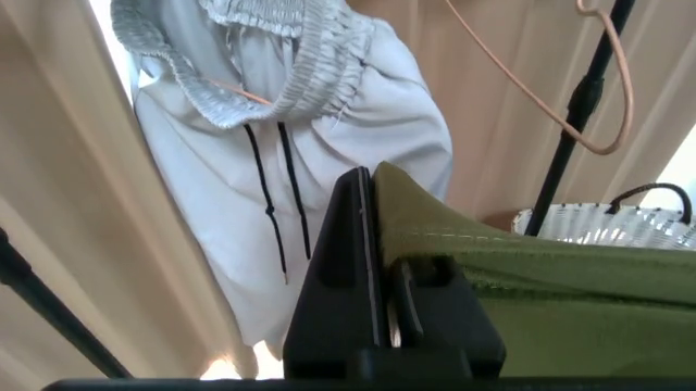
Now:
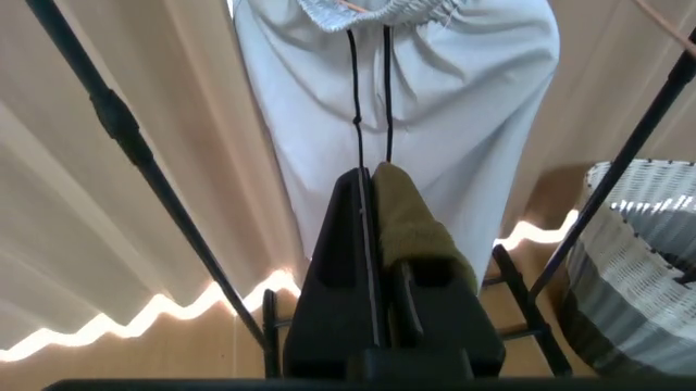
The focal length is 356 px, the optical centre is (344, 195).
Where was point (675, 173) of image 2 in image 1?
[586, 214]
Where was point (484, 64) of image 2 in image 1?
[383, 154]
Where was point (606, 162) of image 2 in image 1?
[527, 210]
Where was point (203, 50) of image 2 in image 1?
[104, 140]
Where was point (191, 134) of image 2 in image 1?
[97, 227]
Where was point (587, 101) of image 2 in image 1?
[501, 156]
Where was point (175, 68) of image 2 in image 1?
[70, 162]
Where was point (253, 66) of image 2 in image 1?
[160, 155]
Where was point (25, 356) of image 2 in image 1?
out of view
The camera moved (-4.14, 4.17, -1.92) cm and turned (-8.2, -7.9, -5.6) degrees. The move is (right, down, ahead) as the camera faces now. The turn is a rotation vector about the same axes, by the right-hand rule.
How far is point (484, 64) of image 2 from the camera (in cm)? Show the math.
Match in image 1: (383, 154)
Lens distortion: small
Without the rotation = (383, 154) rotated by (8.2, 7.9, 5.6) degrees = (442, 106)
Shift in x = 442 - 484 = -42 px
Pixels from centre = 442 - 344 = 98 px
Depth = (focal length × move right - pixels from centre × move ahead) / shift = (356 × (-4.14) - 98 × (-1.92)) / (-42) = (-1473.84 - (-188.16)) / (-42) = -1285.68 / (-42) = 30.6 cm
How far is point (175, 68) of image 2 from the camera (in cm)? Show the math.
Match in image 1: (70, 162)
Lens distortion: small
Without the rotation = (70, 162) rotated by (8.2, 7.9, 5.6) degrees = (141, 92)
Shift in x = 141 - 175 = -34 px
Pixels from centre = 141 - 344 = -203 px
Depth = (focal length × move right - pixels from centre × move ahead) / shift = (356 × (-4.14) - (-203) × (-1.92)) / (-34) = (-1473.84 - 389.76) / (-34) = -1863.6 / (-34) = 54.8 cm
